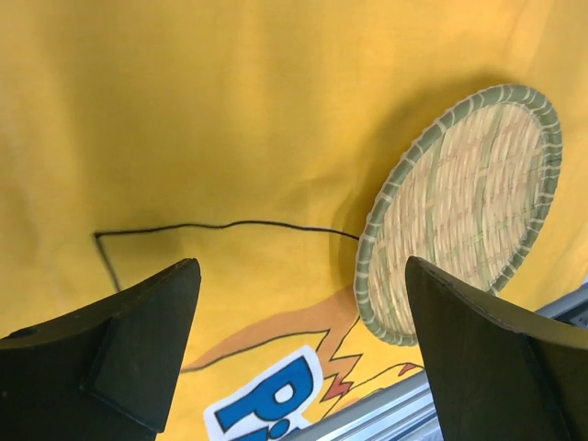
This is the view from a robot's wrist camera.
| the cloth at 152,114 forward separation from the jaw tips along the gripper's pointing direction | 0.031 m |
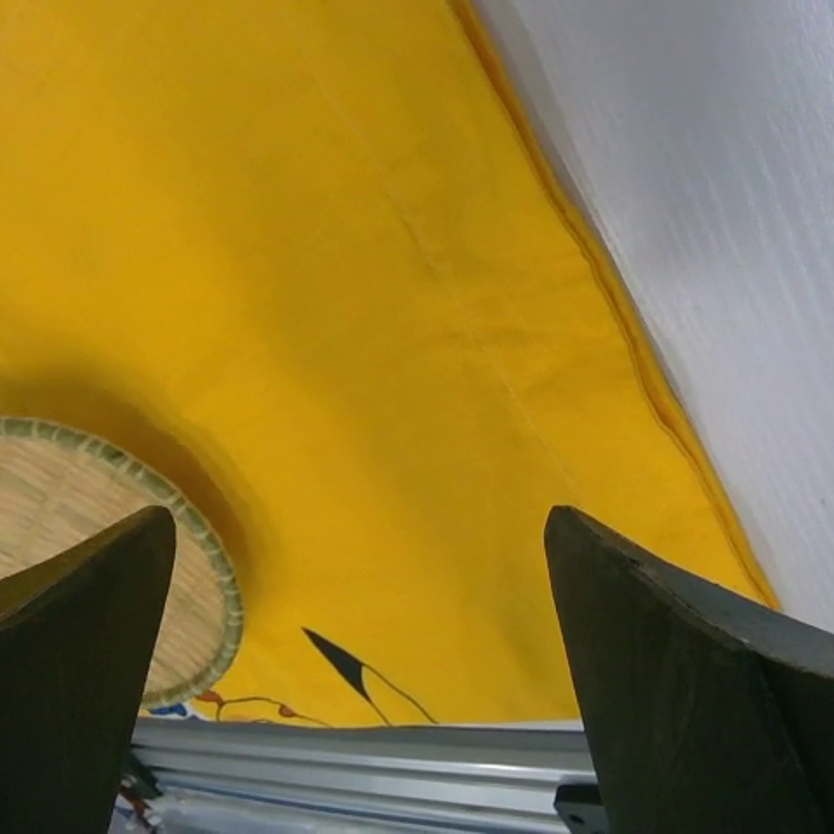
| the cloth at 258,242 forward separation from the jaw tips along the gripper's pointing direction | 0.115 m |
